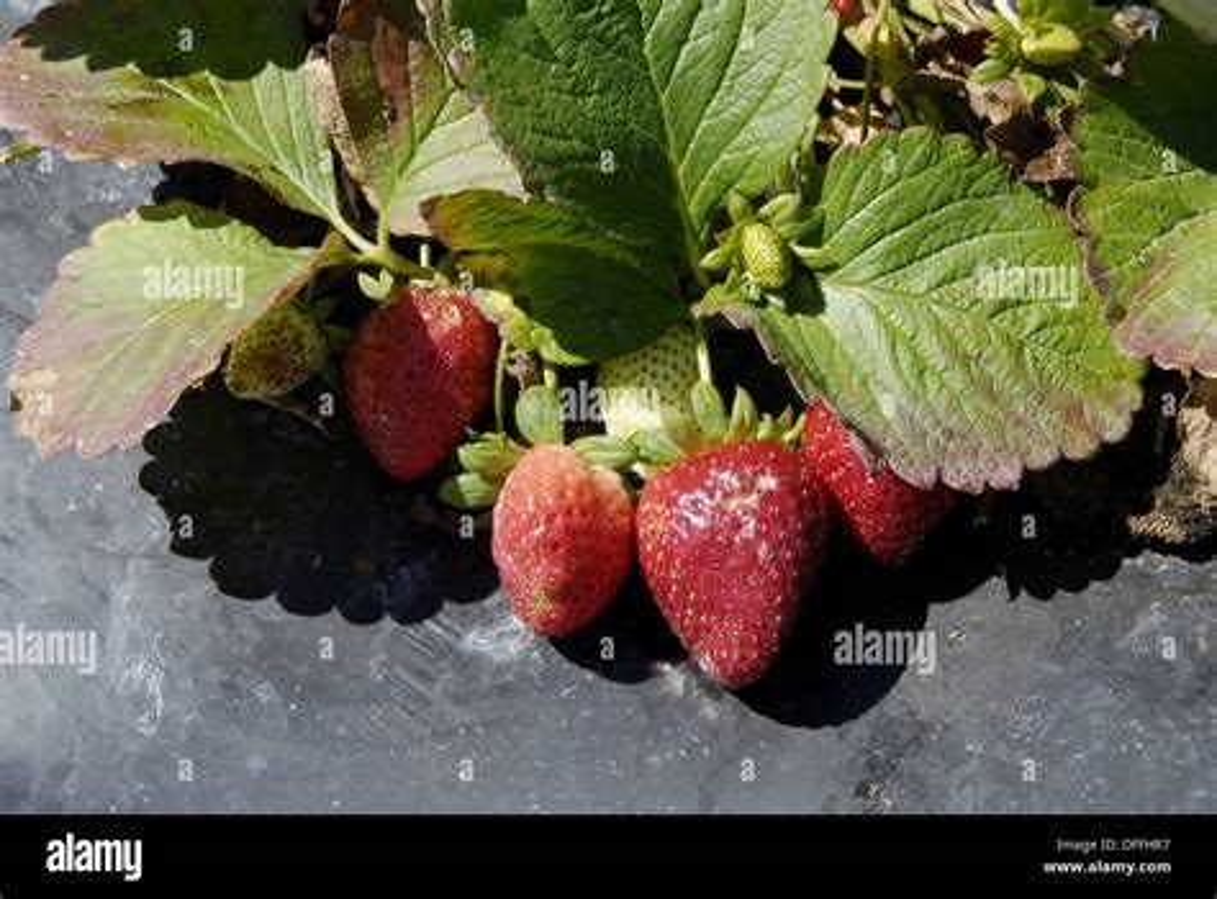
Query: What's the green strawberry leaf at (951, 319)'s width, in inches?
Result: 2.7
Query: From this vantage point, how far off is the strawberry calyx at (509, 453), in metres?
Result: 0.623
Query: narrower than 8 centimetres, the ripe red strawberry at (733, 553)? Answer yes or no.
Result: Yes
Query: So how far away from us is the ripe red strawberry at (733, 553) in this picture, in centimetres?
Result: 60.9
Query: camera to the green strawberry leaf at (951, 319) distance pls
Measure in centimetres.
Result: 61.2
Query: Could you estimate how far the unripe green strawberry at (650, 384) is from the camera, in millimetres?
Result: 624
